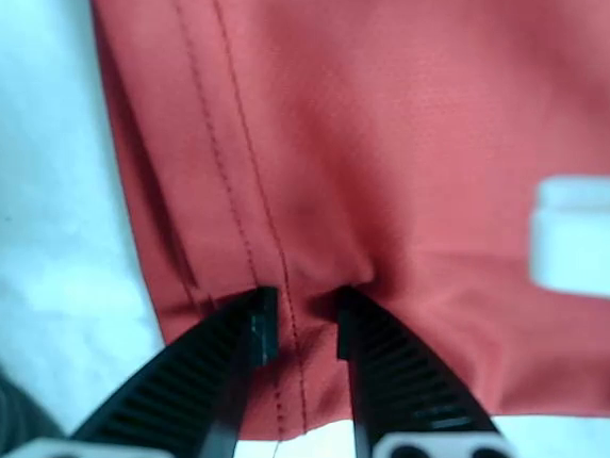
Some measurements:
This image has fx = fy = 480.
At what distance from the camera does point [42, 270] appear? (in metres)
0.12
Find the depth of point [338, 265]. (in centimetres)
12
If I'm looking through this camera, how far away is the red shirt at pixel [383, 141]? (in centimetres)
10
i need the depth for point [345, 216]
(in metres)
0.11
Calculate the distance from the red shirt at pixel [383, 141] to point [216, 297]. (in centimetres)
6
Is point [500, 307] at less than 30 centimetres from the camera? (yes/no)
yes
